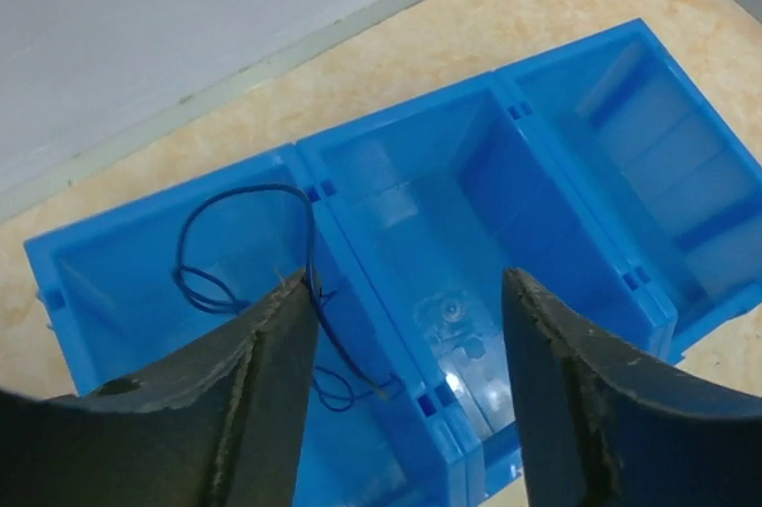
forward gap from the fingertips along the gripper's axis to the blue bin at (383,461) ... 3.0 cm
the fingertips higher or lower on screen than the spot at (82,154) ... lower
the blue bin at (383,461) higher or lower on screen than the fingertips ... lower
